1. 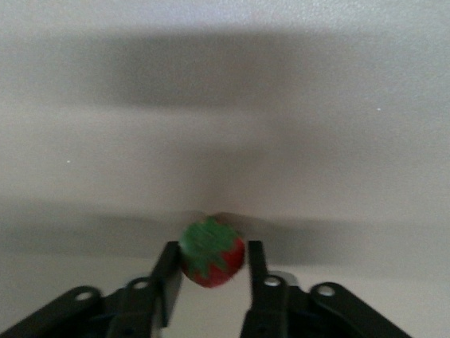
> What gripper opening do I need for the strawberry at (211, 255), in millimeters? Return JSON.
{"estimate_mm": 31}
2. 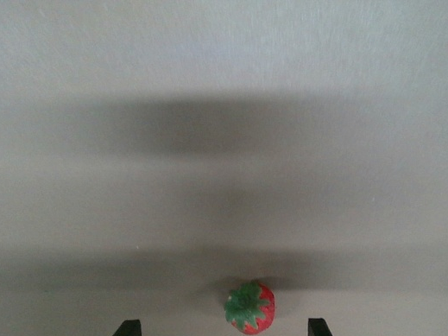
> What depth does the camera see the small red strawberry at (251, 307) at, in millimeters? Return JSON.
{"estimate_mm": 203}
